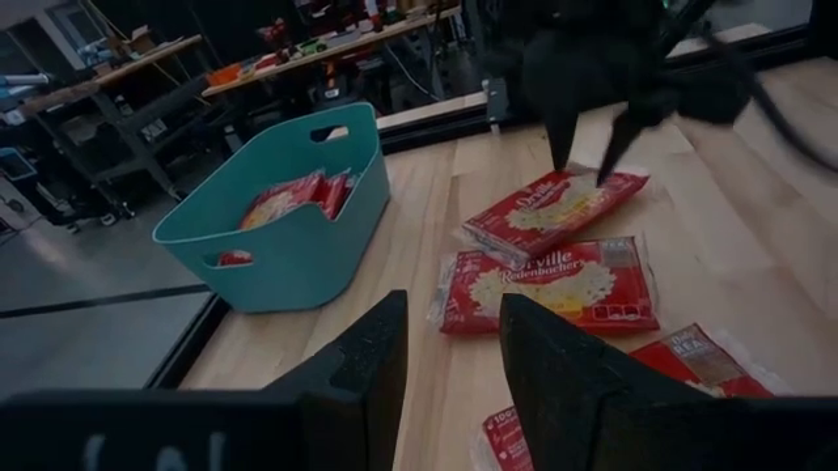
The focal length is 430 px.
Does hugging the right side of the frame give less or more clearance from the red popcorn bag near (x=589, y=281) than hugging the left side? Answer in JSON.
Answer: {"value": "less"}
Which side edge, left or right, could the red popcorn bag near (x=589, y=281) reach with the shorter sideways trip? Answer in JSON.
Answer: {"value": "right"}
